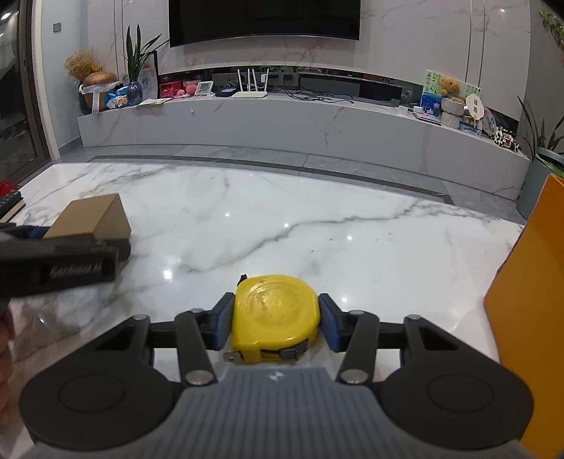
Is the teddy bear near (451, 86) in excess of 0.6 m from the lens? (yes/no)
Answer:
Yes
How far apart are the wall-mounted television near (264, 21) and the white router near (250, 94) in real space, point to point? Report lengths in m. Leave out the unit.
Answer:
0.47
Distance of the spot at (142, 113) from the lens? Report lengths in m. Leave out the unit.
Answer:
1.49
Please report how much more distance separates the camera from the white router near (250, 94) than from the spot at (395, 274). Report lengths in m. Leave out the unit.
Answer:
1.17
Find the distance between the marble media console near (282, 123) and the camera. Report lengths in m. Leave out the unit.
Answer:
1.34
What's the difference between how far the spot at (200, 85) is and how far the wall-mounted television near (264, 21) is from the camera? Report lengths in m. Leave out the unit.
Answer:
0.40
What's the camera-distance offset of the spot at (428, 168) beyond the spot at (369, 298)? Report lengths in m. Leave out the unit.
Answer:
1.08
